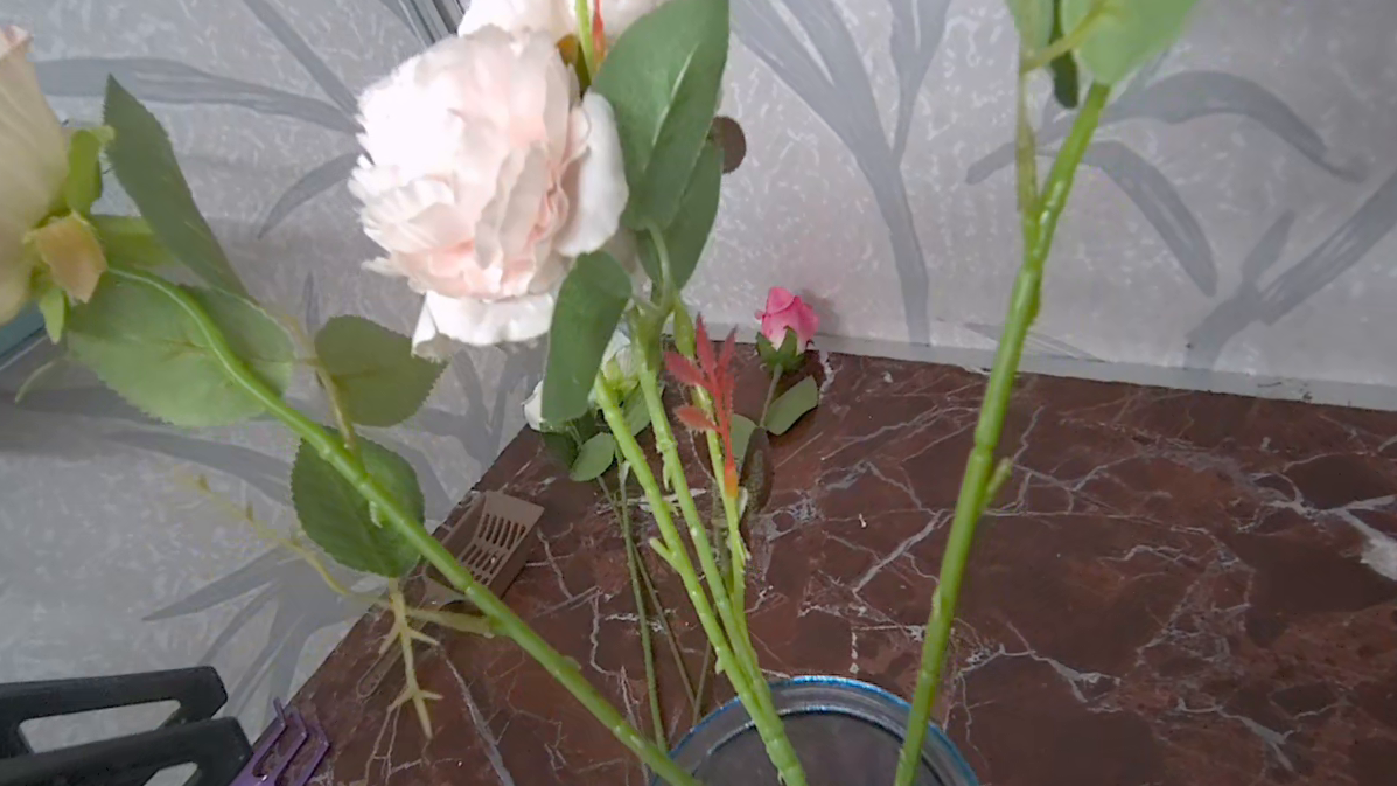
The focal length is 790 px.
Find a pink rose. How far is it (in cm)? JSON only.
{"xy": [490, 178], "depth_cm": 16.3}
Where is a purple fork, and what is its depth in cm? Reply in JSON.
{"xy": [295, 746], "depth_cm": 64.0}
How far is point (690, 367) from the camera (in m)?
0.20
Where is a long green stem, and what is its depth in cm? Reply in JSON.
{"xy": [249, 382], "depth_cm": 19.5}
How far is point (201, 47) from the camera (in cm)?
60.6
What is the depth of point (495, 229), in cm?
16.6
